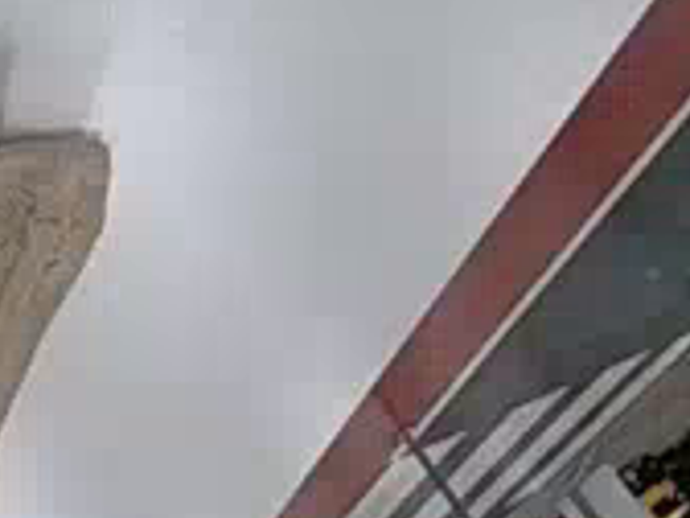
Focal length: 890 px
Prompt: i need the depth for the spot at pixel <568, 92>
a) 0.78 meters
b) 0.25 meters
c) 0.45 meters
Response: c) 0.45 meters

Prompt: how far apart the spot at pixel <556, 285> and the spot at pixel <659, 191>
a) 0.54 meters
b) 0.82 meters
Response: a) 0.54 meters

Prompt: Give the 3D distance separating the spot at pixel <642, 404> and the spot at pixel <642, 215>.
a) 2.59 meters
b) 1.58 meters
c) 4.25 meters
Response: c) 4.25 meters

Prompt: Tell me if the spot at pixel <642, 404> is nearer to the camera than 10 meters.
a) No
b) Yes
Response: b) Yes

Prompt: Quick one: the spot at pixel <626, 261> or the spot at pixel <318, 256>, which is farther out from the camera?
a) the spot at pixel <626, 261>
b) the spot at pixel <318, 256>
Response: a) the spot at pixel <626, 261>

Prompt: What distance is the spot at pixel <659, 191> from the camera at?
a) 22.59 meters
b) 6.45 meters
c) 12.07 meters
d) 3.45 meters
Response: d) 3.45 meters

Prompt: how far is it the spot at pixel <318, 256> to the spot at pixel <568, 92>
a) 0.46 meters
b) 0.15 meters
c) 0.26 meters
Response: b) 0.15 meters

